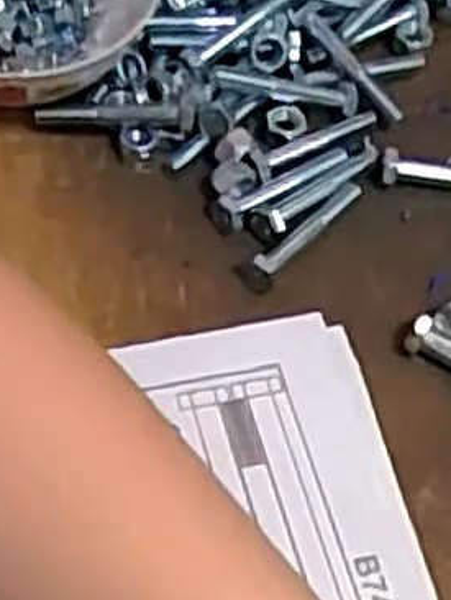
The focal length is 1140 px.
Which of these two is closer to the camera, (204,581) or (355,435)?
(204,581)

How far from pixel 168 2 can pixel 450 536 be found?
0.270 metres

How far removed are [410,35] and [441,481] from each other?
0.779 ft

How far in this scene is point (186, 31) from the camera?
530mm

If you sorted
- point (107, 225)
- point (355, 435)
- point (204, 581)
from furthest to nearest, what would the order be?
point (107, 225) → point (355, 435) → point (204, 581)

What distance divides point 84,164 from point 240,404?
146 mm

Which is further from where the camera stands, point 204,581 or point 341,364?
point 341,364

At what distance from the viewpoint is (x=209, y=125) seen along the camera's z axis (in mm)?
506

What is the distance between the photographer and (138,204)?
498 mm

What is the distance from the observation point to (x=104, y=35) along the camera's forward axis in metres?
0.525

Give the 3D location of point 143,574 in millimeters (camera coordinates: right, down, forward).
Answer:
(-21, 69, 286)

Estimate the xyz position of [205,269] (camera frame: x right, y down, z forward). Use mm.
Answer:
(-9, -13, 485)

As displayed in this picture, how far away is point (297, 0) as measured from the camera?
0.537 meters

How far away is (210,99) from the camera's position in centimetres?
51.3

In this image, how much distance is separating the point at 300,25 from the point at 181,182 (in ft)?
0.335

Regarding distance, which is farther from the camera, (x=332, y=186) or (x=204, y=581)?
(x=332, y=186)

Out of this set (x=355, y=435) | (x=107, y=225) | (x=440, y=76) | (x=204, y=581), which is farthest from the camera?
(x=440, y=76)

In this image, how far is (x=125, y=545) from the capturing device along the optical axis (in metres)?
0.285

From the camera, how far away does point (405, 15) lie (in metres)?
0.570

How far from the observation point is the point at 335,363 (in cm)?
44.7

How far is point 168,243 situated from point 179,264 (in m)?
0.010

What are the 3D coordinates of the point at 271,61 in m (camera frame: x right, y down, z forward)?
(0.021, -0.112, 0.534)

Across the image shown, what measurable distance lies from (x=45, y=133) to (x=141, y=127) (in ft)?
0.147
